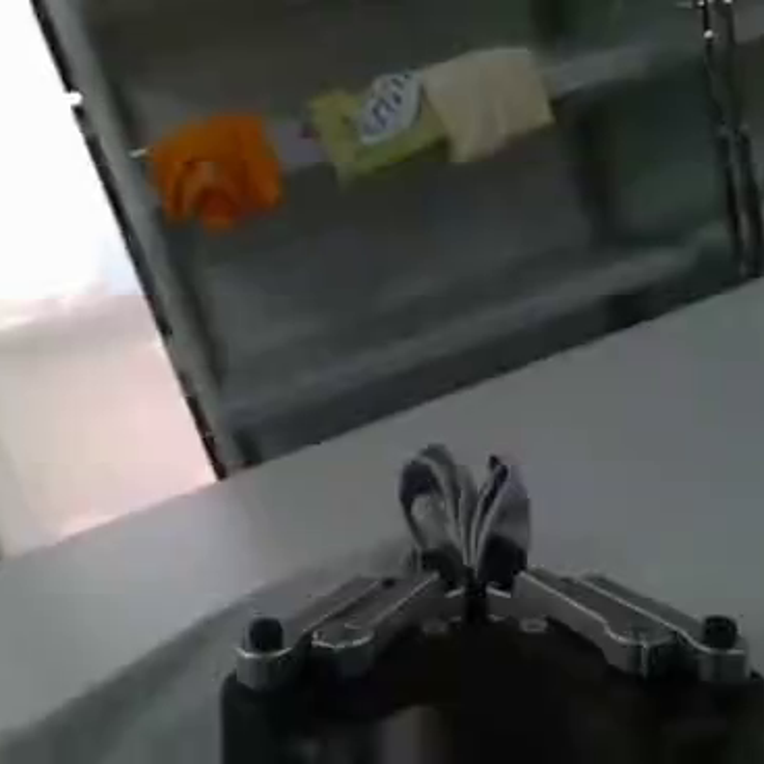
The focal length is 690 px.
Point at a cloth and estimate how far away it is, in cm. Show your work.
Position in the image: (484, 92)
Edge pixels: (472, 52), (503, 146)
Apparent span = sqrt((503 - 472)^2 + (146 - 52)^2) = 99 px
Physical span ≈ 15.9 cm
Distance from the camera = focal length * physical span / apparent span = 690 * 15.9 / 99 = 110.8 cm
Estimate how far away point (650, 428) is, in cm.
45.6
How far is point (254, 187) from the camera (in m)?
1.038
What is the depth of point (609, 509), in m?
0.374
